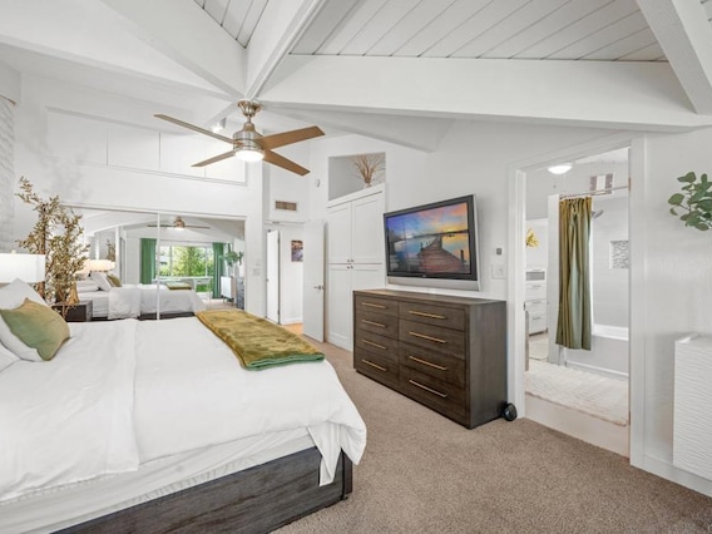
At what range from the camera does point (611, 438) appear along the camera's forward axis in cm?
254

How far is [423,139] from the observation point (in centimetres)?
341

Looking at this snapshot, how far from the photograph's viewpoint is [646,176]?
219 centimetres

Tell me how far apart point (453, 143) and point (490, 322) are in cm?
181

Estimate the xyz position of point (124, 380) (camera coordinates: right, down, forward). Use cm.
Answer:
(-100, 49, 141)

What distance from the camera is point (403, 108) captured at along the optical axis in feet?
7.14

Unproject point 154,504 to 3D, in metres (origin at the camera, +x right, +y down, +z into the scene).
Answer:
(-0.81, 0.95, 1.32)

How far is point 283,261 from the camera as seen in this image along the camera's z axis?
681 centimetres

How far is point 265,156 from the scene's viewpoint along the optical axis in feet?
8.68

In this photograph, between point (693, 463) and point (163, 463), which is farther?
point (693, 463)

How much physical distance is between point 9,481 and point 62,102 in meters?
4.49

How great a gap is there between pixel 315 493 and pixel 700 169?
2.79m

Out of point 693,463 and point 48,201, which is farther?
point 48,201

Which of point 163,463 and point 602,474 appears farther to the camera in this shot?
point 602,474

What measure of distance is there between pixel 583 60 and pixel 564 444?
2541mm

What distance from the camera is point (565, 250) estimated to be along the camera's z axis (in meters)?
4.03

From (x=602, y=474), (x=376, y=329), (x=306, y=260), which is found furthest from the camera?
(x=306, y=260)

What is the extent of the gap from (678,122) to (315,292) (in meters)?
4.57

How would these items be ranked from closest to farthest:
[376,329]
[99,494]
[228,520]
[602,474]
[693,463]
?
[99,494], [228,520], [693,463], [602,474], [376,329]

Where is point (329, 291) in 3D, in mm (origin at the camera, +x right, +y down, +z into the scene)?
(-444, 393, 5395)

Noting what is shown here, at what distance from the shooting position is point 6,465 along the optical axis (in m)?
1.04

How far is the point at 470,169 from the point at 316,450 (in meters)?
2.76

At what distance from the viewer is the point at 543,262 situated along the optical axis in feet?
18.4
